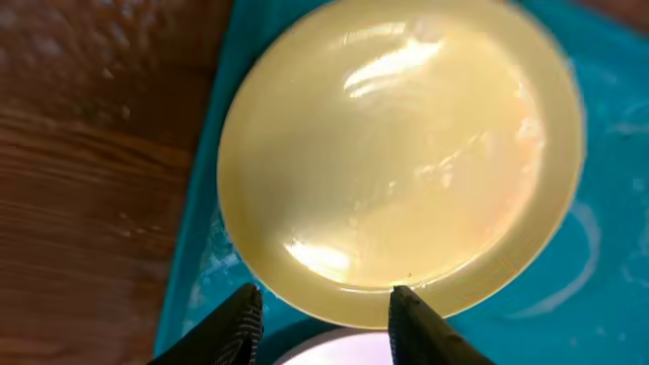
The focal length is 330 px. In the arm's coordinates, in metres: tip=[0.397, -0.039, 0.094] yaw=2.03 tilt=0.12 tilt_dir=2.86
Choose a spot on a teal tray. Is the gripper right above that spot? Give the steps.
Teal tray: at (566, 317)
Spot straight below the gripper: (310, 179)
Gap right in the picture ~ 0.190 m
Gap up in the picture ~ -0.112 m
Picture right, in the arm's axes = (cos(yaw), sin(yaw)) = (cos(2.03), sin(2.03)) = (-0.443, 0.896)
Picture up, in the arm's axes = (-sin(yaw), cos(yaw)) = (-0.896, -0.443)
Move = gap right * picture right + gap up * picture up = 0.190 * (-0.443, 0.896) + (-0.112) * (-0.896, -0.443) = (0.016, 0.220) m
Goal = tip + move = (0.397, -0.039) + (0.016, 0.220) = (0.413, 0.181) m
Distance to move = sqrt(0.016**2 + 0.220**2) = 0.221 m
Lined up (within 0.02 m)? 0.221 >= 0.02, so no
